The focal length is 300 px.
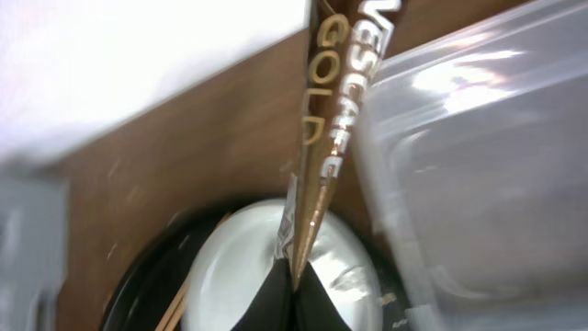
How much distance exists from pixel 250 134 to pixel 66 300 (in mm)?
313

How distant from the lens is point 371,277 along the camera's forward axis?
25.2 centimetres

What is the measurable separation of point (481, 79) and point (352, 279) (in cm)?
21.2

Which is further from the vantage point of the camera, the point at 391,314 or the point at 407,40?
the point at 407,40

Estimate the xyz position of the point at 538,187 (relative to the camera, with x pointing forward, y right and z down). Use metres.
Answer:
(0.228, 0.191, 0.017)

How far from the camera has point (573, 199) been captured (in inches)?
8.65

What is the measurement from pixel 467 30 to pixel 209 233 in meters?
0.330

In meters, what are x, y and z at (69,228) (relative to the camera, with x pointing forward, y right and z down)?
(0.405, -0.305, 0.088)

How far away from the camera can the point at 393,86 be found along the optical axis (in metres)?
0.294

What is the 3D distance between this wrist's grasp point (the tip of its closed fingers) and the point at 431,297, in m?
0.191

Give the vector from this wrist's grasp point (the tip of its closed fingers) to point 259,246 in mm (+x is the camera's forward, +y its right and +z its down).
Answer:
(202, -32, 47)

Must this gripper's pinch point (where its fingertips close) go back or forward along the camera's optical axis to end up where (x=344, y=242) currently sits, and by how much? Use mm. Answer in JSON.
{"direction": "forward", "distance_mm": 172}

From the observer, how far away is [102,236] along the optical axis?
1.247ft

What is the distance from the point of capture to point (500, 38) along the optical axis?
10.59 inches

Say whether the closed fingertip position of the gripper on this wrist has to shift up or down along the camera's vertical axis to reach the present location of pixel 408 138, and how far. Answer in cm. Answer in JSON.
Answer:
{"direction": "up", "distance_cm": 5.9}

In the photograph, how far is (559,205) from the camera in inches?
8.72

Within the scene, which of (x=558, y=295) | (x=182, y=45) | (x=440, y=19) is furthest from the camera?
(x=182, y=45)

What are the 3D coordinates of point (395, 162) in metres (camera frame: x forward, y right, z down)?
(0.273, 0.095, -0.002)

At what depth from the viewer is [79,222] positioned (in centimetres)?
40.2

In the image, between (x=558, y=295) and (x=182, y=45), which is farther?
(x=182, y=45)

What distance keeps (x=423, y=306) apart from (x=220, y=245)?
193 millimetres

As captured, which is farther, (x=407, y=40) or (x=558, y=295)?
(x=407, y=40)

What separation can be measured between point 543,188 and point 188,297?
1.065 ft

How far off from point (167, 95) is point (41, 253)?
252 millimetres

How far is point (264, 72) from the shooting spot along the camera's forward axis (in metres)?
0.367

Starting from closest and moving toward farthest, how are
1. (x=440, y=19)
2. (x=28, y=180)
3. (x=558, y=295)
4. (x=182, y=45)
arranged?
(x=558, y=295) → (x=440, y=19) → (x=182, y=45) → (x=28, y=180)

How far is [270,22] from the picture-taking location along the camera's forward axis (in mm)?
354
